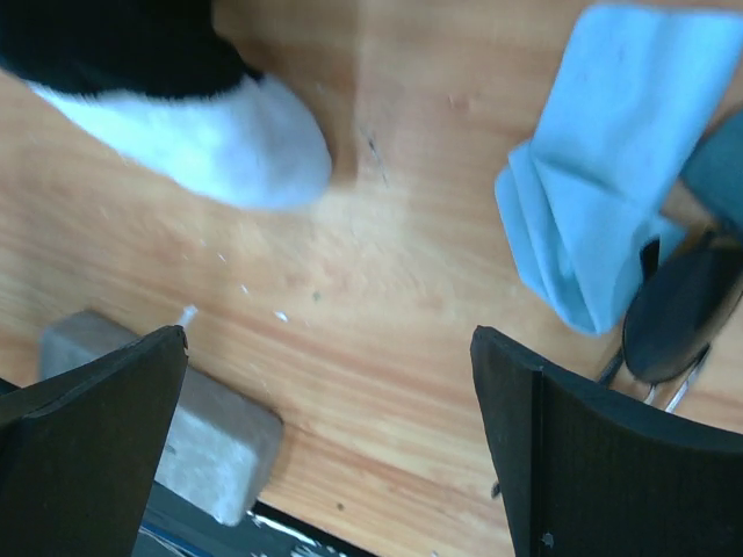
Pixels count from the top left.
Question: tool tip to the sunglasses, distance please
Answer in centimeters. Answer in JSON.
Answer: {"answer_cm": 13.1}

Question: Is 23 centimetres more than the distance from the fingertips to the light-blue cloth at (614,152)? Answer in JSON.
Answer: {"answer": true}

